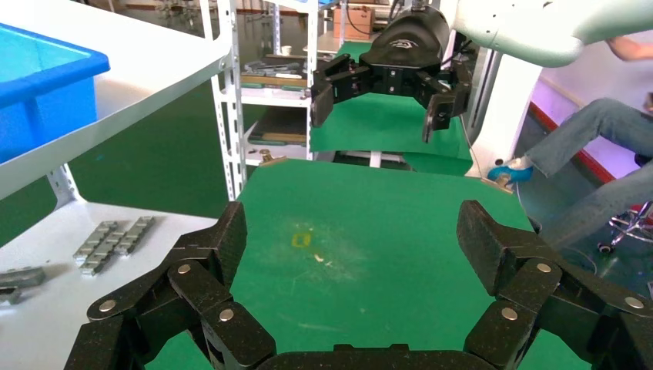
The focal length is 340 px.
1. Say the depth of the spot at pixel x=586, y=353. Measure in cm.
About 10.1 cm.
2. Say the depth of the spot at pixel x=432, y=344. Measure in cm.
About 43.9 cm.
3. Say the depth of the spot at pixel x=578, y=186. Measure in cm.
About 219.4 cm.
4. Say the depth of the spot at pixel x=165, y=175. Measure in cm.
About 207.1 cm.
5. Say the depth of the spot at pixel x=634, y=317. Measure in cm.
About 8.6 cm.
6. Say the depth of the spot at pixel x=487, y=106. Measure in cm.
About 188.4 cm.
